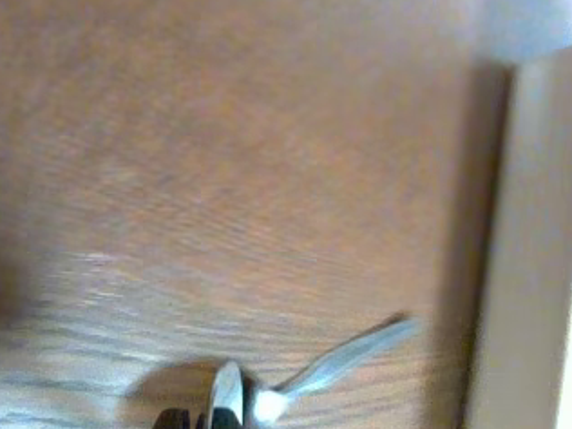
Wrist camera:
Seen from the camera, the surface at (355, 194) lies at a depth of 20.5 cm.
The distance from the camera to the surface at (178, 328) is 13.6 cm.
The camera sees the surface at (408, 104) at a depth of 23.4 cm.
